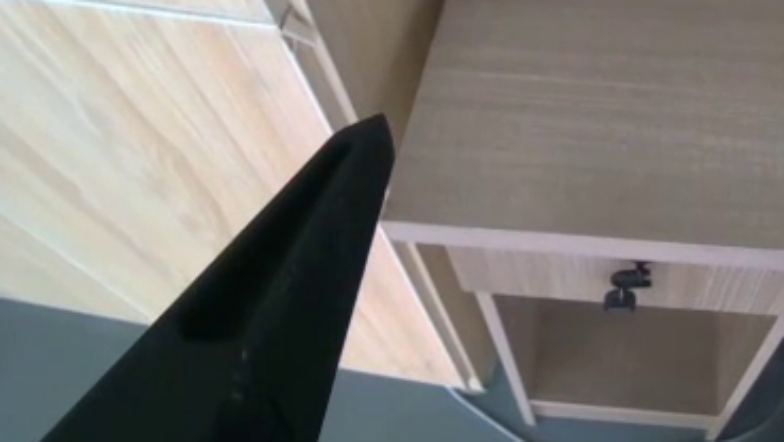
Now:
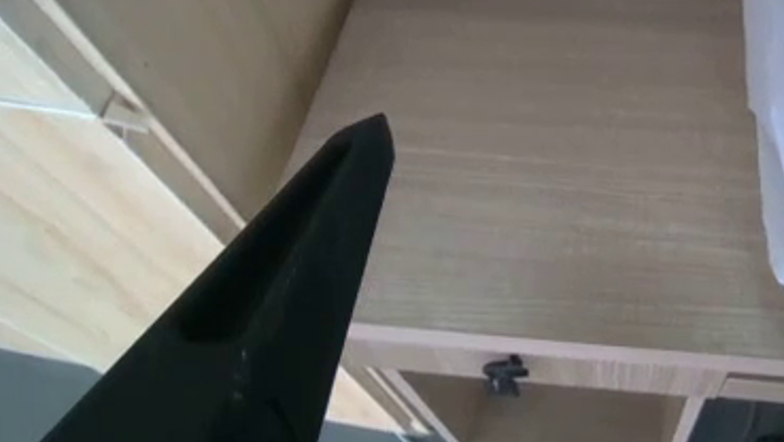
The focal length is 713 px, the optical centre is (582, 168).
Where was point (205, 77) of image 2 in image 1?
[352, 3]
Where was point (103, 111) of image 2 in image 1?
[282, 22]
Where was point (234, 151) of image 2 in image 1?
[368, 78]
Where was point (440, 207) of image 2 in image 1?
[567, 128]
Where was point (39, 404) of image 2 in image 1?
[96, 366]
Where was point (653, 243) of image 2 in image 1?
[769, 160]
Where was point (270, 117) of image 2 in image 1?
[393, 51]
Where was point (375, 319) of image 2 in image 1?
[518, 226]
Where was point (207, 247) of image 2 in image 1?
hidden
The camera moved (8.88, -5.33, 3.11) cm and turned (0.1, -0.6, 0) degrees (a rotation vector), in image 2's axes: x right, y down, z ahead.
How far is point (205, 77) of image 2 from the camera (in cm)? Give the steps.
Match in image 1: (352, 3)
Lens distortion: small
Corrected for the turn = (352, 3) rotated by (-0.1, 0.6, 0) degrees = (360, 5)
Parallax in x = 360 - 205 = 155 px
Pixels from centre = 360 - 582 = -222 px
Depth = (focal length * move right - pixels from centre * move ahead) / parallax = (713 * 8.88 - (-222) * 3.11) / 155 = (6331.44 - (-690.42)) / 155 = 7021.86 / 155 = 45.3 cm
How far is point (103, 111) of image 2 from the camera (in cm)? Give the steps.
Match in image 1: (282, 22)
Lens distortion: small
Corrected for the turn = (282, 22) rotated by (-0.1, 0.6, 0) degrees = (291, 24)
Parallax in x = 291 - 103 = 188 px
Pixels from centre = 291 - 582 = -291 px
Depth = (focal length * move right - pixels from centre * move ahead) / parallax = (713 * 8.88 - (-291) * 3.11) / 188 = (6331.44 - (-905.01)) / 188 = 7236.45 / 188 = 38.5 cm
